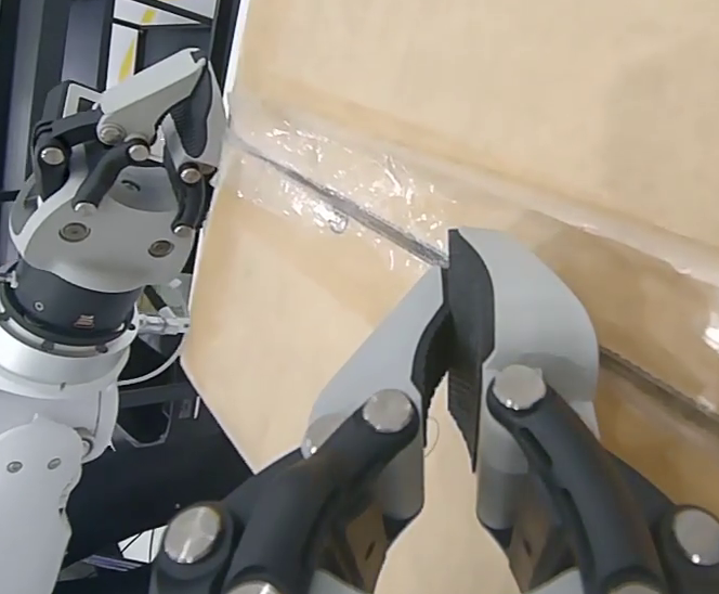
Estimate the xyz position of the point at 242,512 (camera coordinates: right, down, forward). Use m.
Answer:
(-0.016, 0.030, 0.080)

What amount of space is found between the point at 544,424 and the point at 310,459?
34mm

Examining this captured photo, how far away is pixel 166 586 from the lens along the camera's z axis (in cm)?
7.4

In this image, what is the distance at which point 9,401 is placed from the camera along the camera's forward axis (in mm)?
321

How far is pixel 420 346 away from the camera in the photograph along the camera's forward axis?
100 mm

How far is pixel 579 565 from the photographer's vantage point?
6.4cm

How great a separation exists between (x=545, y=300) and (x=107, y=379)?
1.006 ft

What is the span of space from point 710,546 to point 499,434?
31 mm

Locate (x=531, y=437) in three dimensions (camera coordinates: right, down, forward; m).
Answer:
(0.024, 0.021, 0.075)

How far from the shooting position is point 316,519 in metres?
0.074

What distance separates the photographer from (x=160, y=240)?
0.289 metres

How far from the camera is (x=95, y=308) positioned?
30.2 centimetres

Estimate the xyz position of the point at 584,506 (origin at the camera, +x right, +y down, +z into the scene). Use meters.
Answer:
(0.028, 0.028, 0.066)

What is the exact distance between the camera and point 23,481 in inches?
12.98

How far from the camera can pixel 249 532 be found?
7.3 cm

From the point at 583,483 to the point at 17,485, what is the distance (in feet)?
1.133
